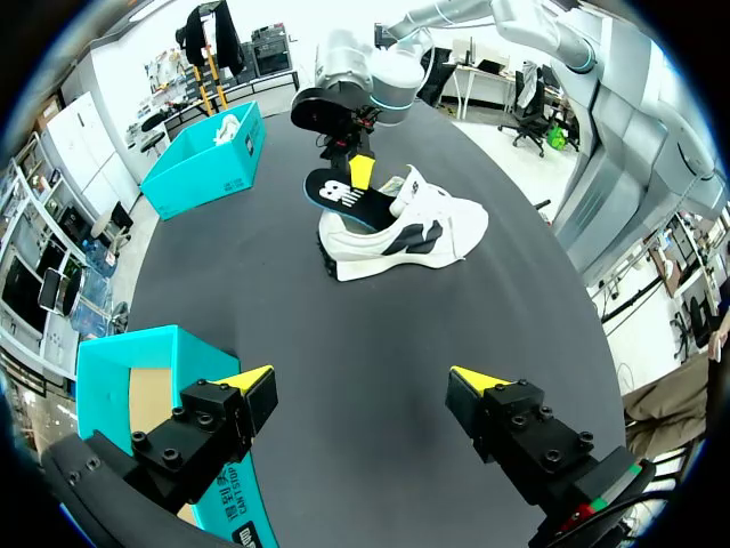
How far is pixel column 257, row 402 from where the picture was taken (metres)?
It's about 0.078 metres away.
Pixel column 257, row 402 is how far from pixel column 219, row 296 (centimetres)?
Close to 35.3 centimetres.
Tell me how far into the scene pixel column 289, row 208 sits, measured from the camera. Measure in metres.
The depth is 0.464 metres.
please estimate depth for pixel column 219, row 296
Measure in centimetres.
36.4 centimetres.
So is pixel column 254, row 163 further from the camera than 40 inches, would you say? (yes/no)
no
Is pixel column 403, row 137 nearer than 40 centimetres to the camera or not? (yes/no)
no
